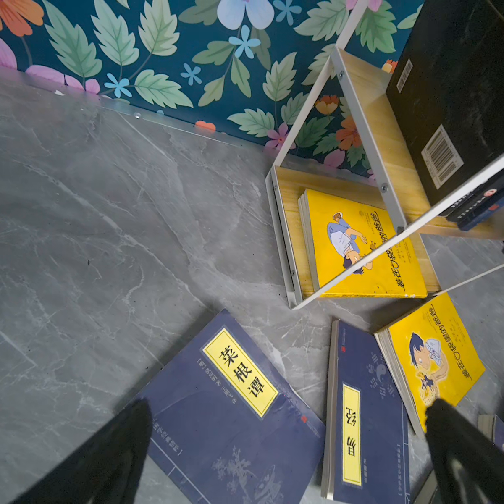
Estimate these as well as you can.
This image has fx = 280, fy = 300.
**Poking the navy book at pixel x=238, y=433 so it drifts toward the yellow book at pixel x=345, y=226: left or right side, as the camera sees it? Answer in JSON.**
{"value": "left"}

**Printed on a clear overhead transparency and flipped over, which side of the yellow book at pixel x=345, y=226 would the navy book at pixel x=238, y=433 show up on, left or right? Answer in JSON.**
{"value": "right"}

